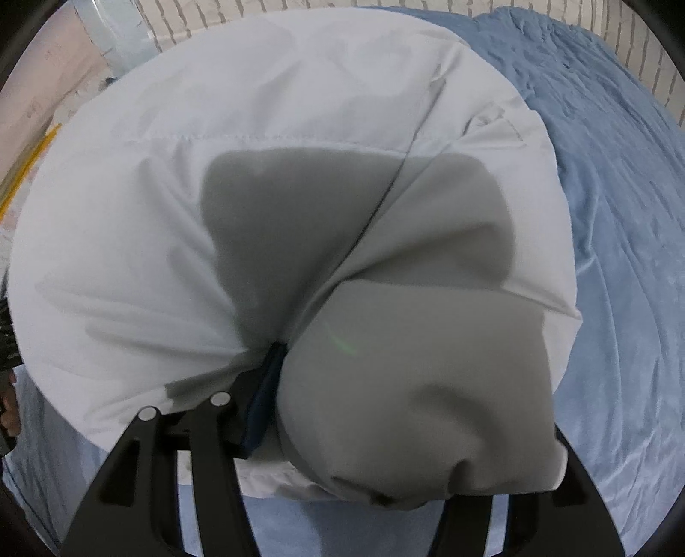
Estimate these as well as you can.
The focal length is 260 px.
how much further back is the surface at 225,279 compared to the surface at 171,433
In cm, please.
4.6
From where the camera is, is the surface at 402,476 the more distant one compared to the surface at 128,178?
no
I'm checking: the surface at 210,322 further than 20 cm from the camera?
no
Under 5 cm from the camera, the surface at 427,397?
no
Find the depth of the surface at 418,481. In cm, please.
5.3
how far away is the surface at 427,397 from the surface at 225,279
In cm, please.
9.2
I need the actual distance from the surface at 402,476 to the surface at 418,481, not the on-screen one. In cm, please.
0.5
